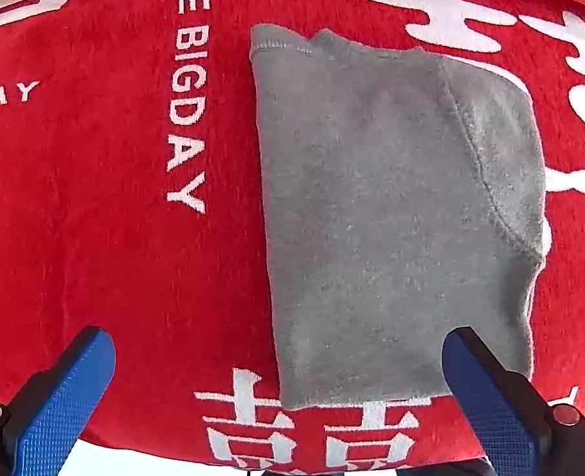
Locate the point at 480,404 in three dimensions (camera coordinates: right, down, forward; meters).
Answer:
(0.048, 0.043, 0.087)

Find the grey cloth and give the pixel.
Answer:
(398,212)

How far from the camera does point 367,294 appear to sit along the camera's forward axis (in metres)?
0.270

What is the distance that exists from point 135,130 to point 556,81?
43.6 cm

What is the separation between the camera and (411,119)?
275 millimetres

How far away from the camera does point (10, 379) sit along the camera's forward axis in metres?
0.319

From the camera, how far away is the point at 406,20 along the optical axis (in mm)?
343

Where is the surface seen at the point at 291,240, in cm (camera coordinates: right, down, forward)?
(0.0, 0.2, 27.2)

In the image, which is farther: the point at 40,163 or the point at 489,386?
the point at 40,163

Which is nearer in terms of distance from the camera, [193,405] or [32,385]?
[32,385]

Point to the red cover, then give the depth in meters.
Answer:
[66, 175], 0.343 meters

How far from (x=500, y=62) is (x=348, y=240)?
256mm

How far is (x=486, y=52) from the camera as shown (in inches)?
13.25

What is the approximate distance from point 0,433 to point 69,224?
0.320 m

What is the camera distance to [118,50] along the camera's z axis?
354 millimetres

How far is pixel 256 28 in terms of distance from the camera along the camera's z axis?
0.973ft

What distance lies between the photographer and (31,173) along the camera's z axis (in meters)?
0.337

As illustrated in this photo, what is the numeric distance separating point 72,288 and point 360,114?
0.297 metres

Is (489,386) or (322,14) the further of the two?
(322,14)
